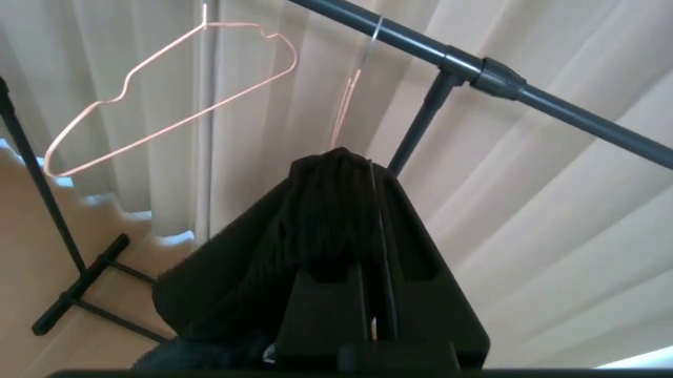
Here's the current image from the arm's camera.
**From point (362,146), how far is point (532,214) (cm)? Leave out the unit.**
44.6

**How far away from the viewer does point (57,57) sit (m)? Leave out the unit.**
0.957

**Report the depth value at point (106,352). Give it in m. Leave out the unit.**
1.108

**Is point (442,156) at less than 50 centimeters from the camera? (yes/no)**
No.

